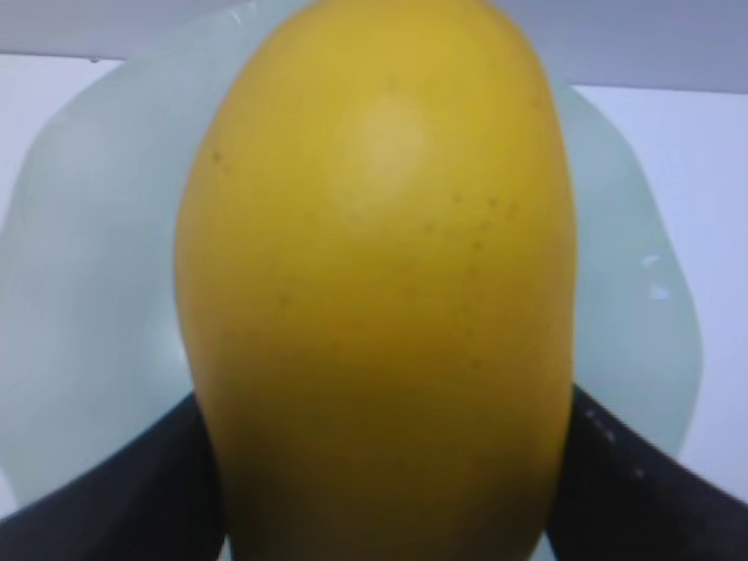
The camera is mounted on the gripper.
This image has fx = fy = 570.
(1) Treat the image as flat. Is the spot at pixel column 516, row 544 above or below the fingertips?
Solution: below
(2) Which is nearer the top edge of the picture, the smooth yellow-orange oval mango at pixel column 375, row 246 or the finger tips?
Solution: the smooth yellow-orange oval mango at pixel column 375, row 246
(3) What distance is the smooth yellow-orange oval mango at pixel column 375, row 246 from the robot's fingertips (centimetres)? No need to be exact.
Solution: around 6 centimetres
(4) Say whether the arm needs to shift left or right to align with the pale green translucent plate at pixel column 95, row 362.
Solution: left
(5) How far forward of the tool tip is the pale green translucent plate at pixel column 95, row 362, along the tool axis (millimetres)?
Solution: around 51 millimetres
